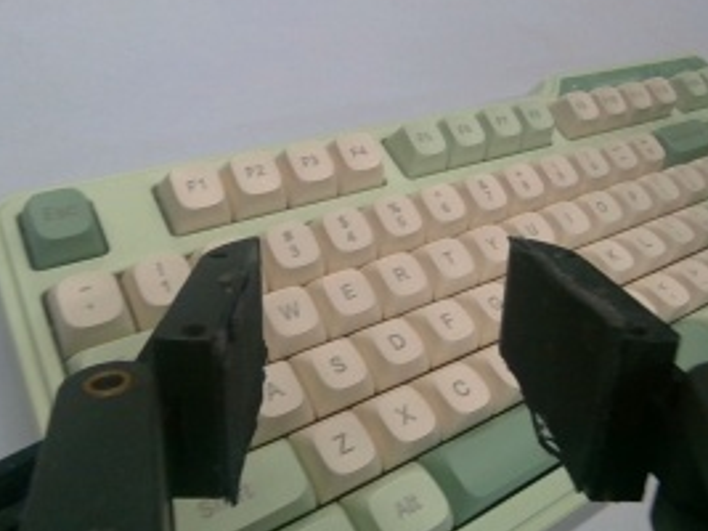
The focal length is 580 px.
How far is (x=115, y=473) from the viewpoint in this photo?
5.6cm

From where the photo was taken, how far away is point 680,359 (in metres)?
0.186

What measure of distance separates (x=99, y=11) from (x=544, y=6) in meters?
0.287

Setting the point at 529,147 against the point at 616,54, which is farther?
the point at 616,54

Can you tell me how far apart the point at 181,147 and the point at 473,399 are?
5.94 inches

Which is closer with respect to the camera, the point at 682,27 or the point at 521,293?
the point at 521,293

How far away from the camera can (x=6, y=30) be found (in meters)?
0.245

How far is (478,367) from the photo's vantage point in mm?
161

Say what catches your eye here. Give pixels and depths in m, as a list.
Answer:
- letter keys [449,258]: 0.181 m

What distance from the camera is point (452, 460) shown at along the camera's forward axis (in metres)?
0.143

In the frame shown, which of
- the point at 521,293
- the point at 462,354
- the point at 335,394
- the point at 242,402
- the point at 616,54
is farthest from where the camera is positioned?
the point at 616,54

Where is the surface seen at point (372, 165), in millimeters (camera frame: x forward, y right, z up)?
(191, 6, 33)

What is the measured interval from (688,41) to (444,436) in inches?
15.99

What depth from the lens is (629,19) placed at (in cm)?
42.3

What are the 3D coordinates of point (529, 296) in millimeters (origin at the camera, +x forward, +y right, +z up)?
(101, 30, -5)

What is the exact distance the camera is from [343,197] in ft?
0.622

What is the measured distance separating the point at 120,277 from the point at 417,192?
9.7 cm

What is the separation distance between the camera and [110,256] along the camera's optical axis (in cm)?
15.4
